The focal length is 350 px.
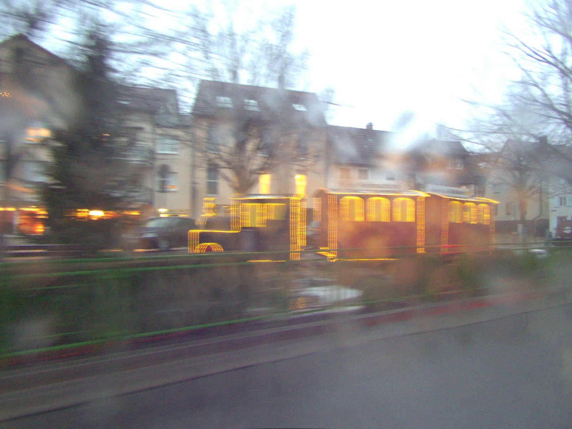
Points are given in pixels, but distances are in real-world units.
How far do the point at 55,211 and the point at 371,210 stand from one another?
9.50 metres

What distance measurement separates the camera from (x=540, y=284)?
24.6 feet

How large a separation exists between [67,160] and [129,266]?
28.0ft

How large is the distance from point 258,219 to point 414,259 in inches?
191

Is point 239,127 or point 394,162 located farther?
point 394,162

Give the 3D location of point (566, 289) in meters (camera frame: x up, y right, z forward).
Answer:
(-1.57, 6.12, 7.58)

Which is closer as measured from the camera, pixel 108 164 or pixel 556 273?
pixel 556 273

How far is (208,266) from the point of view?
4386 mm

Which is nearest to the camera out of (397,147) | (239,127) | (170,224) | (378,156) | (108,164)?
(239,127)

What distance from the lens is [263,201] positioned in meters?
10.0

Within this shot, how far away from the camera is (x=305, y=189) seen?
1088 inches

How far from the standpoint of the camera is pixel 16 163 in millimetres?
6487

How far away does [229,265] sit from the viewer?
4.52 metres

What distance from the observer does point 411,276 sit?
20.9 feet

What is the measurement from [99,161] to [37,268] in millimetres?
8817

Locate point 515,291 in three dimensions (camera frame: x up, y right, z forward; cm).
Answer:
(-149, 465, 705)

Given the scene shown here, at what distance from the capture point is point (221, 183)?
25.9m

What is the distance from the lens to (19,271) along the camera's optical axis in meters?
3.50

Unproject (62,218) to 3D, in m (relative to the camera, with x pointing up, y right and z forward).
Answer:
(-0.11, -6.69, 10.62)

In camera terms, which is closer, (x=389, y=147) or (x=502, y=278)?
(x=502, y=278)

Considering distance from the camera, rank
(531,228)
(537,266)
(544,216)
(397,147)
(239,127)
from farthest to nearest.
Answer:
1. (531,228)
2. (544,216)
3. (397,147)
4. (537,266)
5. (239,127)

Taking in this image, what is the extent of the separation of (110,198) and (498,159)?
40.8ft

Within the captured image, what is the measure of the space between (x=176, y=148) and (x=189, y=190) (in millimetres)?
3808
